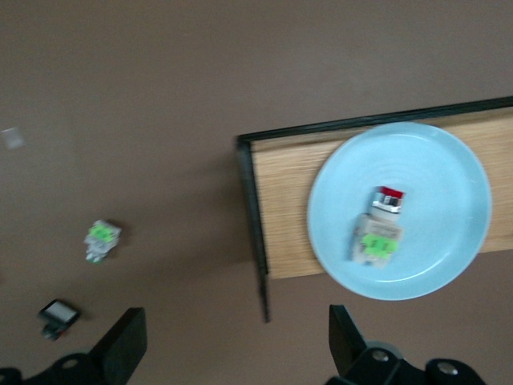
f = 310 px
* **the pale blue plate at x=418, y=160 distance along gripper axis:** 16cm
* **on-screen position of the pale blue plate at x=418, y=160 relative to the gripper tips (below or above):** above
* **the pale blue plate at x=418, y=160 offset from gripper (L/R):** right: 17cm
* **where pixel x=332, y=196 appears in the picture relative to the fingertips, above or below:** above
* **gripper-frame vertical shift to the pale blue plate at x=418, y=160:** up: 9cm
